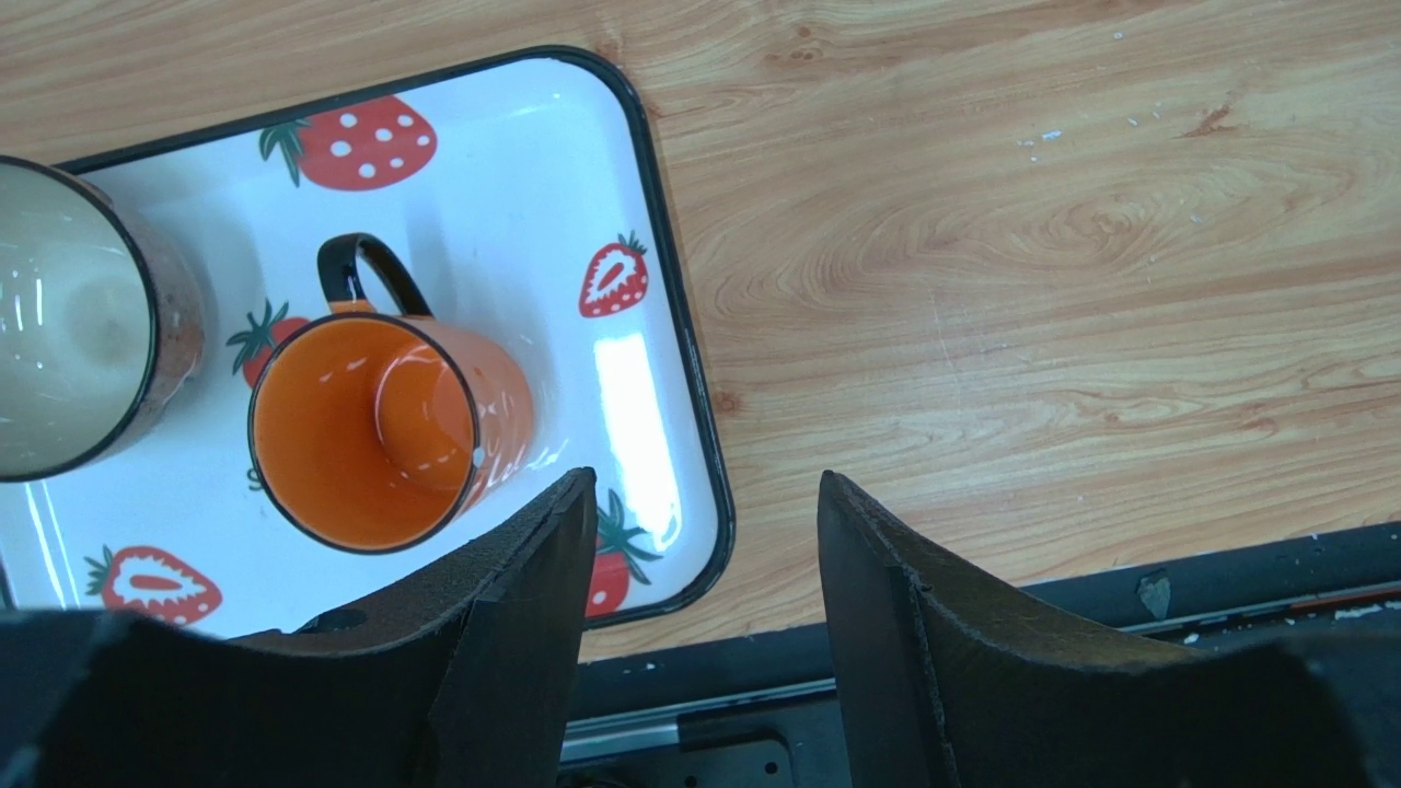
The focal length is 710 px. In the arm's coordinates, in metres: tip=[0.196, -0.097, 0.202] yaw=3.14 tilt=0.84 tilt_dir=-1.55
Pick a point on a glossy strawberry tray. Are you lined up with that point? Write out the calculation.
Glossy strawberry tray: at (484, 160)
Spot straight below the gripper: (719, 428)
Error right in the picture: about -0.112 m
Error up in the picture: about 0.126 m
Picture right, in the arm's axes = (cos(yaw), sin(yaw)) = (cos(3.14), sin(3.14)) = (-1.000, 0.002)
Picture up, in the arm's axes = (-sin(yaw), cos(yaw)) = (-0.002, -1.000)
Move = error right * picture right + error up * picture up = -0.112 * (-1.000, 0.002) + 0.126 * (-0.002, -1.000) = (0.112, -0.126) m
Target = tip + move = (0.196, -0.097) + (0.112, -0.126) = (0.308, -0.223) m
Length of the move = sqrt(0.112^2 + (-0.126)^2) = 0.169 m
Lined up (within 0.02 m)? 0.169 >= 0.02, so no
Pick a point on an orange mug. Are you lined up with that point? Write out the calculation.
Orange mug: at (391, 408)
Spot straight below the gripper: (719, 428)
Error right in the picture: about -0.157 m
Error up in the picture: about 0.008 m
Picture right, in the arm's axes = (cos(yaw), sin(yaw)) = (cos(3.14), sin(3.14)) = (-1.000, 0.002)
Picture up, in the arm's axes = (-sin(yaw), cos(yaw)) = (-0.002, -1.000)
Move = error right * picture right + error up * picture up = -0.157 * (-1.000, 0.002) + 0.008 * (-0.002, -1.000) = (0.157, -0.008) m
Target = tip + move = (0.196, -0.097) + (0.157, -0.008) = (0.353, -0.105) m
Length of the move = sqrt(0.157^2 + (-0.008)^2) = 0.157 m
Lined up (within 0.02 m)? 0.157 >= 0.02, so no
